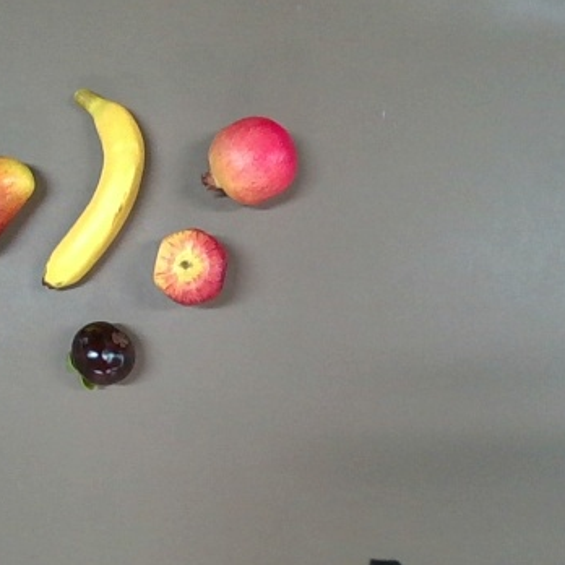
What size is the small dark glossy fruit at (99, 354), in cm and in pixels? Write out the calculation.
True span ≈ 6.0 cm
Endpoints: (69, 354), (133, 354)
Span in pixels = 133 − 69 = 64 px
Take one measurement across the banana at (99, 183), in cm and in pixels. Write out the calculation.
True span ≈ 16.5 cm
Endpoints: (83, 277), (114, 103)
Span in pixels = √((114 − 83)² + (277 − 103)²) = 177 px
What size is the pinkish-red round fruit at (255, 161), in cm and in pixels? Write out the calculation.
True span ≈ 7.9 cm
Endpoints: (212, 141), (293, 179)
Span in pixels = √((293 − 212)² + (179 − 141)²) = 89 px
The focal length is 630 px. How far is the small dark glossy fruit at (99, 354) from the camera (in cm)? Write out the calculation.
Distance from the camera = focal length × true span ÷ span in pixels = 630 × 6.0 ÷ 64 = 59.1 cm
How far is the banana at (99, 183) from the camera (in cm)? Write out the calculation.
Distance from the camera = focal length × true span ÷ span in pixels = 630 × 16.5 ÷ 177 = 58.7 cm
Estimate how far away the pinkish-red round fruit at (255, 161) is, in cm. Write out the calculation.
Distance from the camera = focal length × true span ÷ span in pixels = 630 × 7.9 ÷ 89 = 55.9 cm
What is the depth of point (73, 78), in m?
0.612
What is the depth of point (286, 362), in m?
0.622
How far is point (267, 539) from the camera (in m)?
0.637
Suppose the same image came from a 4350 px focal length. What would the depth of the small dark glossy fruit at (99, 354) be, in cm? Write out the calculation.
Distance from the camera = focal length × true span ÷ span in pixels = 4350 × 6.0 ÷ 64 = 407.8 cm
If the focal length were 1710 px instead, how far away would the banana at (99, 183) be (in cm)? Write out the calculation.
Distance from the camera = focal length × true span ÷ span in pixels = 1710 × 16.5 ÷ 177 = 159.4 cm
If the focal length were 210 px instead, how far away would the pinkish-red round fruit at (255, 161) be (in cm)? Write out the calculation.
Distance from the camera = focal length × true span ÷ span in pixels = 210 × 7.9 ÷ 89 = 18.6 cm
